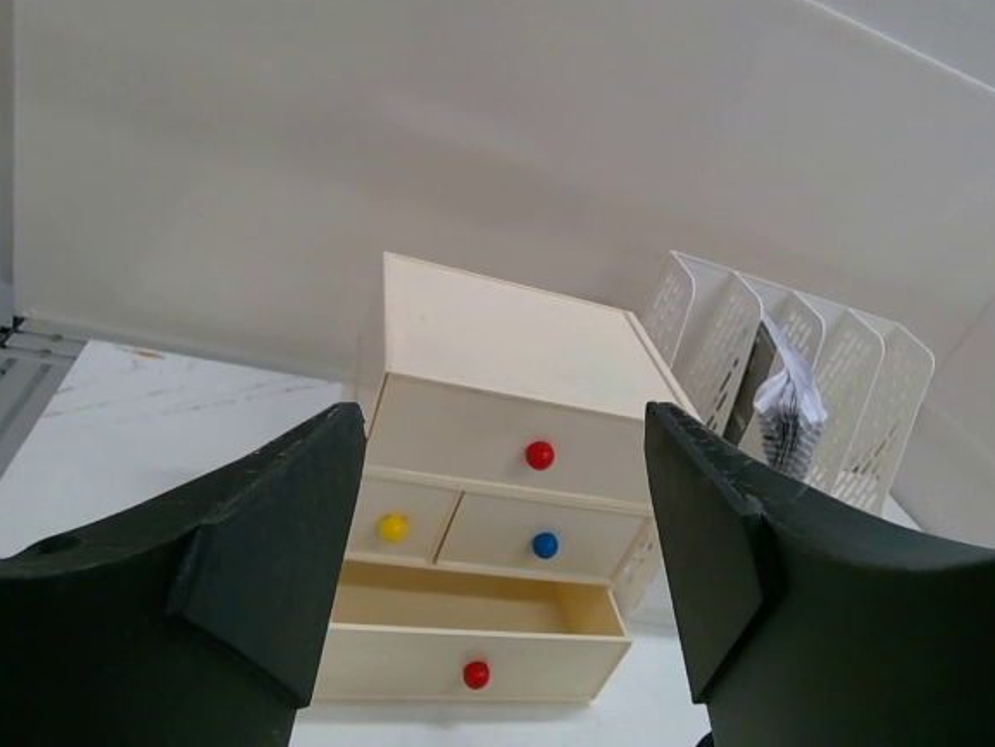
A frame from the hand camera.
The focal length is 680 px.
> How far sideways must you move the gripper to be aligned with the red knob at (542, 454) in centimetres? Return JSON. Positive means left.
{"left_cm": -1.7}
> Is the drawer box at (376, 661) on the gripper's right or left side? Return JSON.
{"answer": "left"}
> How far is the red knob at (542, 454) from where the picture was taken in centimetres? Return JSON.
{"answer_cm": 44.2}
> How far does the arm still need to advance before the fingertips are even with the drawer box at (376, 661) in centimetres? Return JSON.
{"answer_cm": 3.6}
